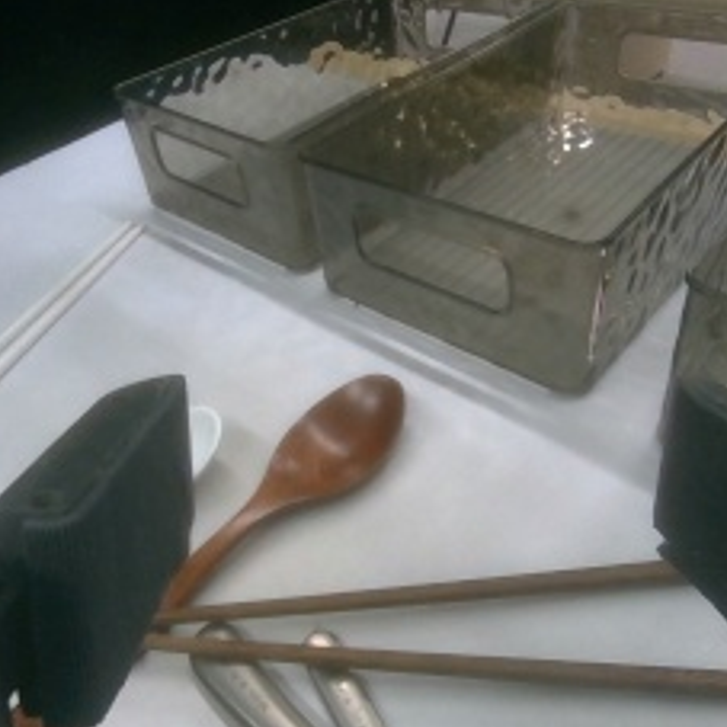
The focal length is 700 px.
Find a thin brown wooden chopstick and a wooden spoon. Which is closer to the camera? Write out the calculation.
Thin brown wooden chopstick: at (632, 574), depth ≈ 22.8 cm
Wooden spoon: at (331, 456), depth ≈ 26.4 cm
Comparison: 22.8 < 26.4
Closer to the camera: thin brown wooden chopstick
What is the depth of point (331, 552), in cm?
25.2
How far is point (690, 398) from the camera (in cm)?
8.8
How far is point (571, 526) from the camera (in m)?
0.248
